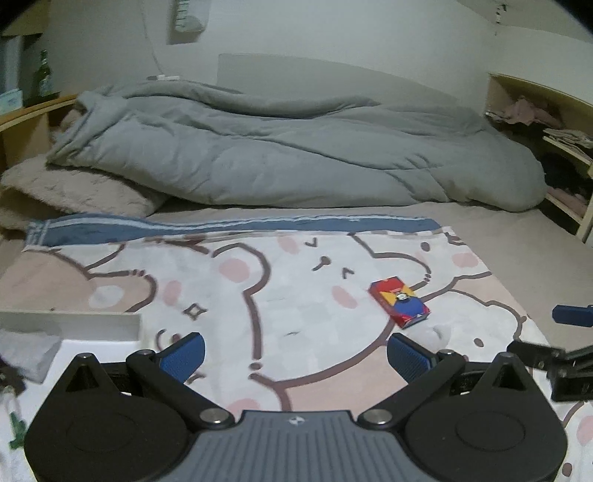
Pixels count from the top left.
| measured distance pixel <323, 323> to pixel <261, 35> (mm) | 1089 |
| far object pixel <369, 144> vs pixel <235, 329> | pixel <369, 144> |
| sensor-to-white tray distance (mm) | 267 |
